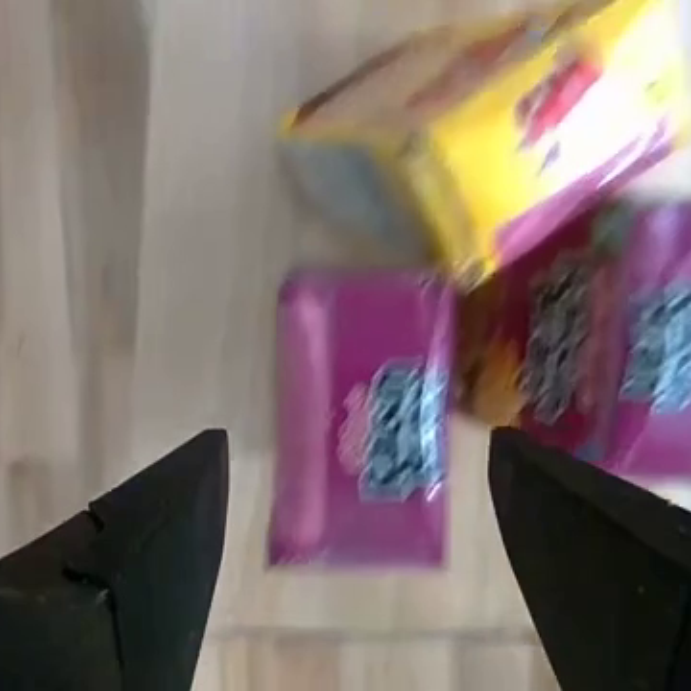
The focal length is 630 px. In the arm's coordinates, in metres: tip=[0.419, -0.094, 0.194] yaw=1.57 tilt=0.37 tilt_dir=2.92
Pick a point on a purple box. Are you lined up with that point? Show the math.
Purple box: pixel (357, 417)
Going straight down, the gripper lands at: (345, 432)
Gap right in the image ~ 0.002 m
Gap up in the image ~ 0.003 m
Image right, in the arm's axes = (cos(yaw), sin(yaw)) = (cos(1.57), sin(1.57)) = (0.001, 1.000)
Image up, in the arm's axes = (-sin(yaw), cos(yaw)) = (-1.000, 0.001)
Move = gap right * image right + gap up * image up = 0.002 * (0.001, 1.000) + 0.003 * (-1.000, 0.001) = (-0.003, 0.002) m
Goal = tip + move = (0.419, -0.094) + (-0.003, 0.002) = (0.416, -0.092) m
Distance to move = sqrt((-0.003)**2 + 0.002**2) = 0.004 m
Lined up (within 0.02 m)? 0.004 < 0.02, so yes
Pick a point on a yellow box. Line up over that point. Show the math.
Yellow box: pixel (498, 125)
Going straight down, the gripper lands at: (345, 432)
Gap right in the image ~ 0.032 m
Gap up in the image ~ 0.067 m
Image right, in the arm's axes = (cos(yaw), sin(yaw)) = (cos(1.57), sin(1.57)) = (0.001, 1.000)
Image up, in the arm's axes = (-sin(yaw), cos(yaw)) = (-1.000, 0.001)
Move = gap right * image right + gap up * image up = 0.032 * (0.001, 1.000) + 0.067 * (-1.000, 0.001) = (-0.067, 0.032) m
Goal = tip + move = (0.419, -0.094) + (-0.067, 0.032) = (0.352, -0.062) m
Distance to move = sqrt((-0.067)**2 + 0.032**2) = 0.074 m
Lined up to begin with (within 0.02 m)? 0.074 >= 0.02, so no
